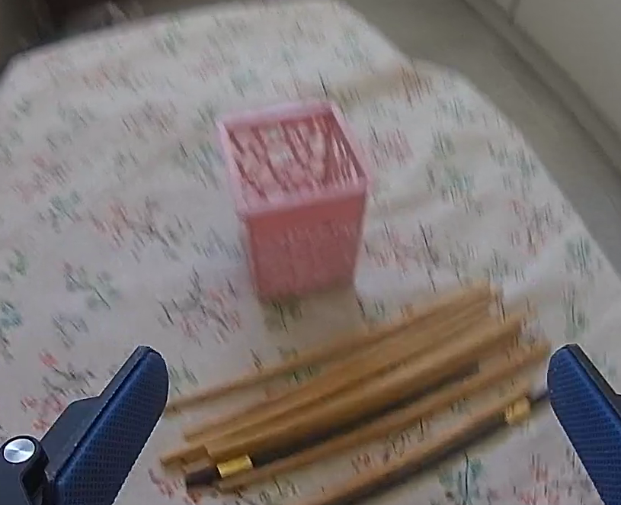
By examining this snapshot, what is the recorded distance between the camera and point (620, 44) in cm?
67.3

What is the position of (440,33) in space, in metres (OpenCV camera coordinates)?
(0.323, -0.555, 1.067)

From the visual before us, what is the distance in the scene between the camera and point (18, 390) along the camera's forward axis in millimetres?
263

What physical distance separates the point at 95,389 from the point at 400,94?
15.41 inches

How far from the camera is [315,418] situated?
267 mm

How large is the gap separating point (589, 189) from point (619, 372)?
1.992 feet

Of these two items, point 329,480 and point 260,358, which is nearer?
point 329,480

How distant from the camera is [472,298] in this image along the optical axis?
321mm

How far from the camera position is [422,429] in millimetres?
270

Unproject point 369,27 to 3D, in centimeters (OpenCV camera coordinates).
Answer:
(6.8, -27.5, 52.8)

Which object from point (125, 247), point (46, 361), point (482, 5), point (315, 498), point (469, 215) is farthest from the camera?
point (482, 5)

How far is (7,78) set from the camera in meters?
0.46

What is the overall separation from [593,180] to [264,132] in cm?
77.0

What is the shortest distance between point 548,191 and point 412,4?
3.270 feet

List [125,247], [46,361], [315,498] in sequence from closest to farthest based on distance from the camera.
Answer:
[315,498], [46,361], [125,247]

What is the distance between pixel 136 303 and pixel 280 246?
0.388 ft

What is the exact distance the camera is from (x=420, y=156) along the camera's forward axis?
40.4 centimetres

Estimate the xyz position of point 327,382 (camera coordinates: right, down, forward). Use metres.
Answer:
(0.009, 0.080, 0.282)

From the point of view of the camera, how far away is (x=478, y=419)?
0.27 m

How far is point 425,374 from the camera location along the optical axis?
0.28 metres

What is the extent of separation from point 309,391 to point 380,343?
2.25 inches

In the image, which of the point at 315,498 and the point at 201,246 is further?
the point at 201,246
